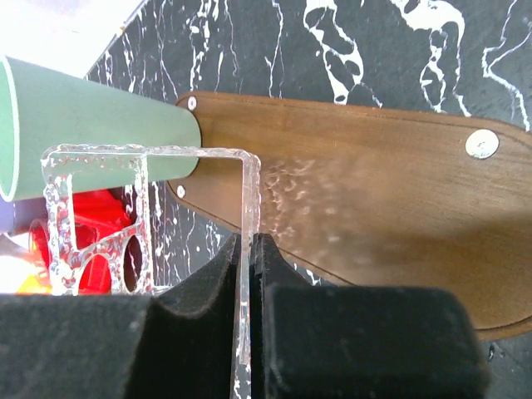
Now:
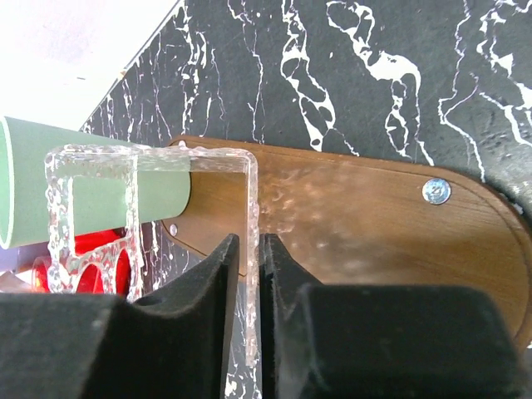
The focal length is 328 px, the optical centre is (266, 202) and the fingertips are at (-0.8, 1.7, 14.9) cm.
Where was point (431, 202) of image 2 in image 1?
[474, 156]
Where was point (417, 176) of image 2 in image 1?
[461, 129]
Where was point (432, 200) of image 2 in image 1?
[476, 154]
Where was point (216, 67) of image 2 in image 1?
[230, 19]
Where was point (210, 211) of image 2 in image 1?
[223, 171]
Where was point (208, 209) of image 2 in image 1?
[220, 170]
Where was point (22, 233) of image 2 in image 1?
[27, 184]
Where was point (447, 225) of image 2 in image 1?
[491, 180]
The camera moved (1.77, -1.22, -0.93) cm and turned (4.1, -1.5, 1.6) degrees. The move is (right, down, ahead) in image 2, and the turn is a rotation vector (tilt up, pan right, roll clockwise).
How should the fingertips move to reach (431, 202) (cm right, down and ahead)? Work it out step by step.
In image 1: (474, 156)
Lens distortion: small
With the camera's turn undone = (474, 156) rotated by (-4.1, 1.5, -1.6) degrees = (483, 173)
Shift in x = 483 - 431 = 52 px
Pixels from centre = 483 - 266 = 217 px
Depth = (focal length * move right - pixels from centre * move ahead) / shift = (328 * 1.77 - 217 * (-0.93)) / 52 = (580.56 - (-201.81)) / 52 = 782.37 / 52 = 15.0 cm
Right of the camera = (x - centre x) * depth / focal length = (431 - 266) * 15.0 / 328 = 7.5 cm
Down from the camera = (y - centre y) * depth / focal length = (202 - 202) * 15.0 / 328 = 0.0 cm
Offset = (right, down, depth) - fingertips = (7.5, 0.0, 15.0) - (-0.8, 1.7, 14.9) = (8.3, -1.7, 0.1) cm
If I closed now, would that point be between the fingertips? no
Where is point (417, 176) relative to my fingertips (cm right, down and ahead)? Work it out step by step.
In image 1: (461, 129)
Lens distortion: small
With the camera's turn undone = (461, 129) rotated by (-4.1, 1.5, -1.6) degrees = (468, 147)
Shift in x = 468 - 417 = 51 px
Pixels from centre = 468 - 266 = 202 px
Depth = (focal length * move right - pixels from centre * move ahead) / shift = (328 * 1.77 - 202 * (-0.93)) / 51 = (580.56 - (-187.86)) / 51 = 768.42 / 51 = 15.1 cm
Right of the camera = (x - centre x) * depth / focal length = (417 - 266) * 15.1 / 328 = 7.0 cm
Down from the camera = (y - centre y) * depth / focal length = (176 - 202) * 15.1 / 328 = -1.2 cm
Offset = (right, down, depth) - fingertips = (7.0, -1.2, 15.1) - (-0.8, 1.7, 14.9) = (7.8, -2.9, 0.2) cm
If I closed now, would that point be between the fingertips? no
